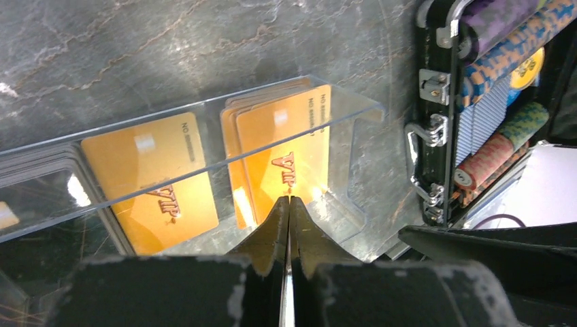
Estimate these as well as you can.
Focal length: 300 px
Question: If the orange-gold credit card at (147, 153) slid sideways at a constant speed, which way, right or left, would get it out of the photo sooner?
Answer: Left.

Question: Numbering them 1 and 2 from the right in this photo, which gets number 1, the gold card at (287, 168) or the orange-gold credit card at (147, 153)?
Answer: The gold card.

